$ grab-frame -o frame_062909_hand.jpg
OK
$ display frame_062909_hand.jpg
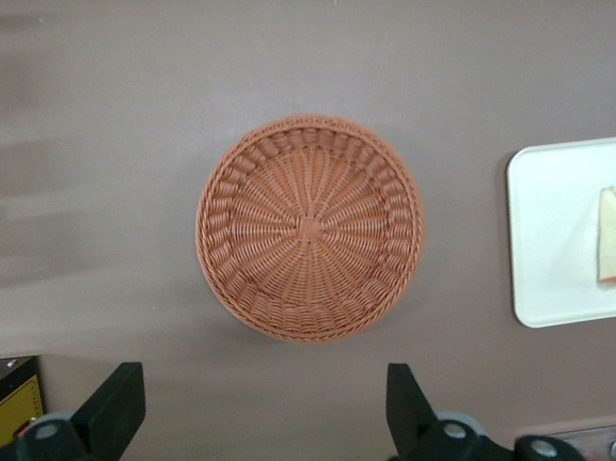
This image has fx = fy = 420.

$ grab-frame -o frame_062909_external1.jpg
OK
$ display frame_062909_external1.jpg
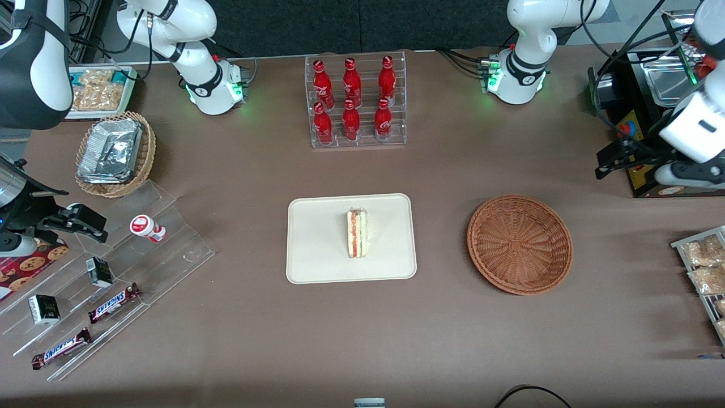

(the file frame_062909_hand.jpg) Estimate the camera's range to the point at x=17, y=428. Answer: 19.8in
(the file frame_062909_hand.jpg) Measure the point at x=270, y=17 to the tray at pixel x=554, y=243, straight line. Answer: 20.4in
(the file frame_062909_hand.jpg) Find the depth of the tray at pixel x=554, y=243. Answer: 24.2in
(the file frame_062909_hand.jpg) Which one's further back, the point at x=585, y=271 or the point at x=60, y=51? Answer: the point at x=585, y=271
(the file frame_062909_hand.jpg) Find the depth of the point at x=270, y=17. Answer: 21.9in
